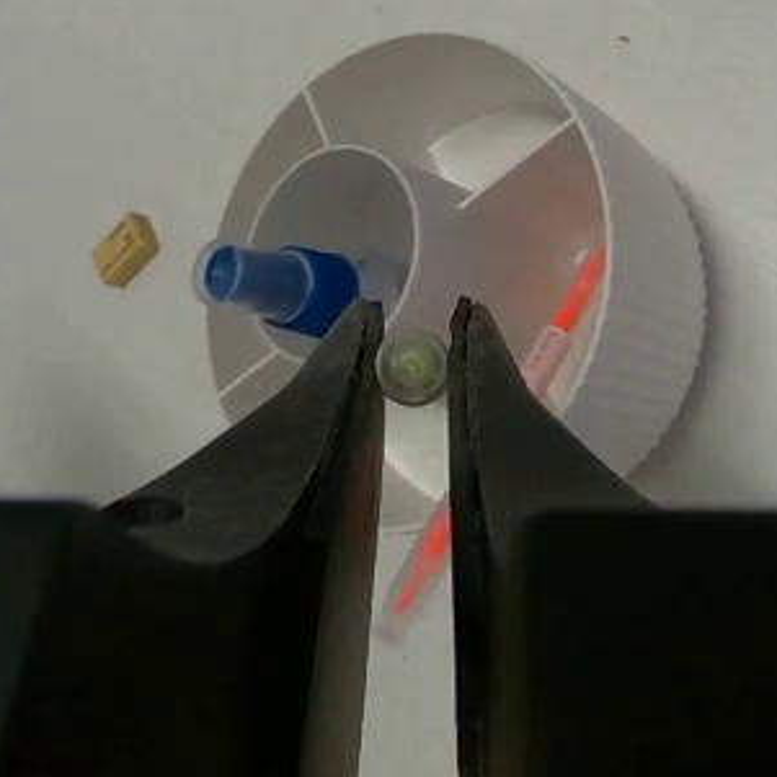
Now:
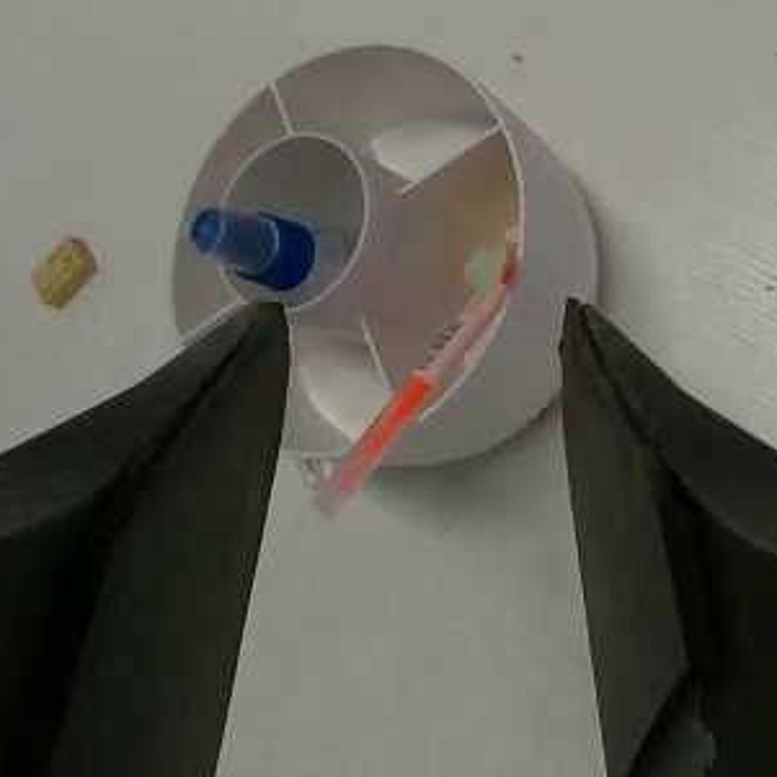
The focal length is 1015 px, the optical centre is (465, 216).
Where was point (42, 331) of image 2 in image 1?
[103, 311]
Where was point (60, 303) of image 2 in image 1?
[121, 283]
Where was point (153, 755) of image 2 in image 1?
on the gripper
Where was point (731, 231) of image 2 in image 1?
out of view
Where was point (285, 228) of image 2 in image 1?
[320, 262]
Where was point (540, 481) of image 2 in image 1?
hidden
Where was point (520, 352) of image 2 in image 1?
[600, 424]
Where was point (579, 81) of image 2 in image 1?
[696, 71]
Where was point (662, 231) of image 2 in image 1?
out of view
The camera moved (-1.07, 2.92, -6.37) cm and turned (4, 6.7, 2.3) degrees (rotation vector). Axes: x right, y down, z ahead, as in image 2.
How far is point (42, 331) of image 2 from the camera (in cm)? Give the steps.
In image 1: (103, 311)
Lens distortion: small
Corrected for the turn = (103, 311) rotated by (-4, -6.7, -2.3) degrees = (-36, 408)
Disparity in x = -36 - 42 = -78 px
Pixels from centre = -36 - 465 = -501 px
Depth = (focal length · move right - pixels from centre · move ahead) / disparity = (1015 · (-1.07) - (-501) · (-6.37)) / (-78) = (-1086.05 - 3191.37) / (-78) = -4277.42 / (-78) = 54.8 cm
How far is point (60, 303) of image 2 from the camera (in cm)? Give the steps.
In image 1: (121, 283)
Lens distortion: small
Corrected for the turn = (121, 283) rotated by (-4, -6.7, -2.3) degrees = (-16, 377)
Disparity in x = -16 - 60 = -76 px
Pixels from centre = -16 - 465 = -481 px
Depth = (focal length · move right - pixels from centre · move ahead) / disparity = (1015 · (-1.07) - (-481) · (-6.37)) / (-76) = (-1086.05 - 3063.97) / (-76) = -4150.02 / (-76) = 54.6 cm
